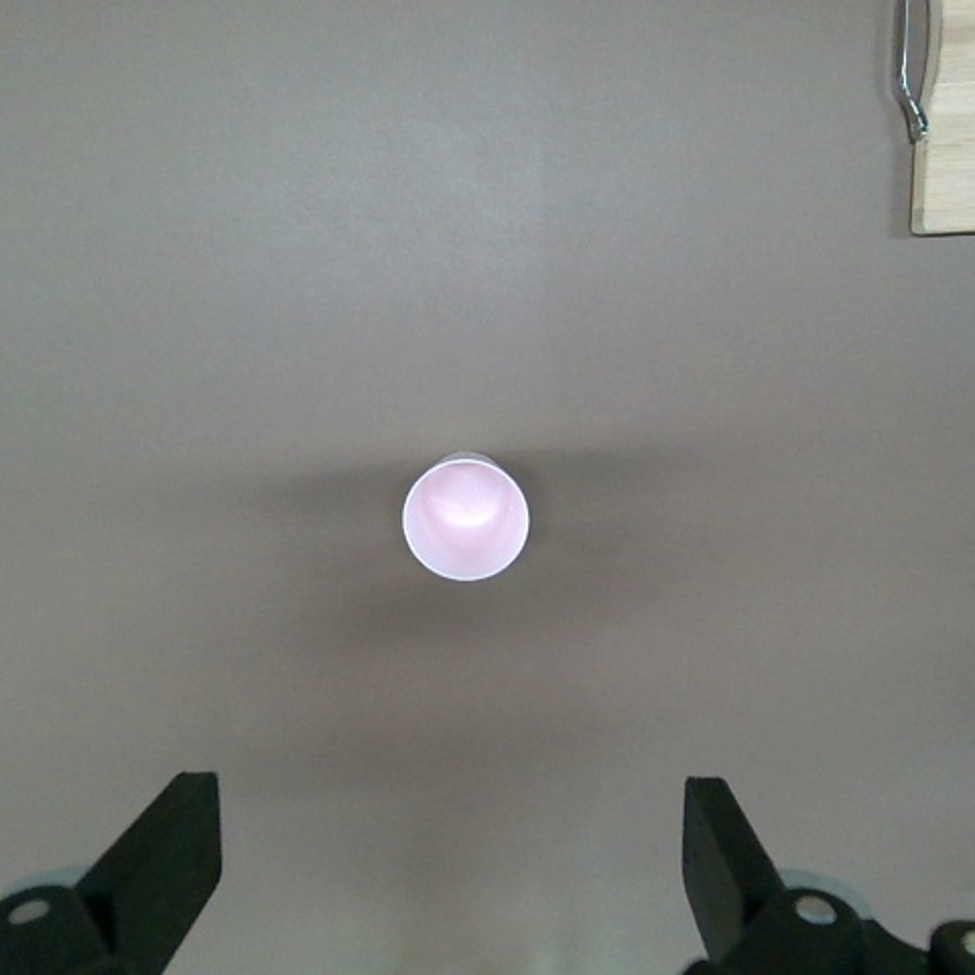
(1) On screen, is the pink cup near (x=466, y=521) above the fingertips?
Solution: yes
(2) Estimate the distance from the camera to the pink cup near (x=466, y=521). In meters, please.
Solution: 0.558m
